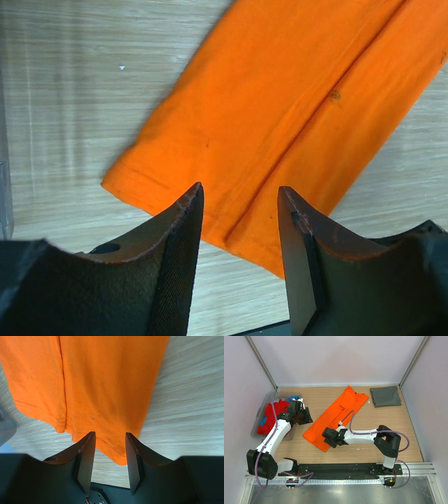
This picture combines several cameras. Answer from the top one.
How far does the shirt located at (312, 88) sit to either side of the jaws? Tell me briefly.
Just about 6.5 centimetres right.
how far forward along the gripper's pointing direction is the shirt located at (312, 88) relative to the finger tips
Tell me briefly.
Something like 15.5 centimetres.
